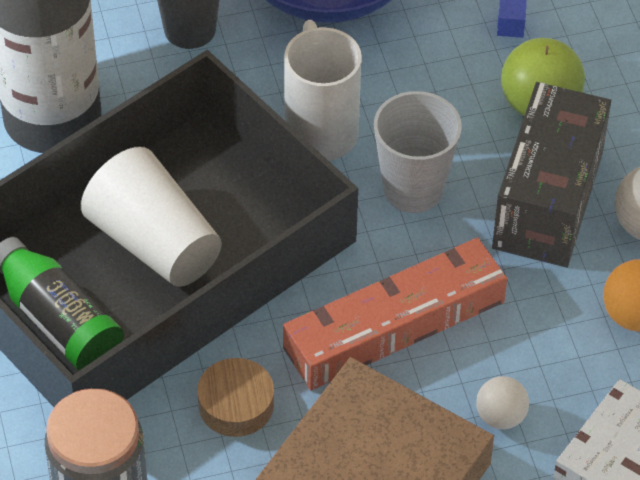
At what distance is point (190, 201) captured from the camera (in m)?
2.042

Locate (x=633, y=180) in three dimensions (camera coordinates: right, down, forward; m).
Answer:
(0.265, -0.050, 2.058)

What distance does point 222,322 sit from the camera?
79.53 inches

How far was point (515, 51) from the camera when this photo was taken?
7.039 ft

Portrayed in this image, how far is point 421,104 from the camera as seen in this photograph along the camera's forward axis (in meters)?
2.083

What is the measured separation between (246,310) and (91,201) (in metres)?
0.159

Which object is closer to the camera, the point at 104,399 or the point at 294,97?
the point at 104,399

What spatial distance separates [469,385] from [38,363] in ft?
1.160

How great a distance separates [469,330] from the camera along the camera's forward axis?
2038mm

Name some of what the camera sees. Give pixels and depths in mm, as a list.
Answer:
- mug [323,89]: 2064 mm
- cup [416,148]: 2121 mm

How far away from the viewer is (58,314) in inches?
78.11

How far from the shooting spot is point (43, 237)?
82.16 inches

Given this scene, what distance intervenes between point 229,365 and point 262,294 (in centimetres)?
7.9

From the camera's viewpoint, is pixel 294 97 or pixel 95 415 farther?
pixel 294 97

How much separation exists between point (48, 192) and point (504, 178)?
390mm

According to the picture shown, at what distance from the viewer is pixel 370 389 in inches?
76.68

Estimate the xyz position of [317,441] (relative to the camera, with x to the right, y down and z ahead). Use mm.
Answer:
(-2, 159, 1918)
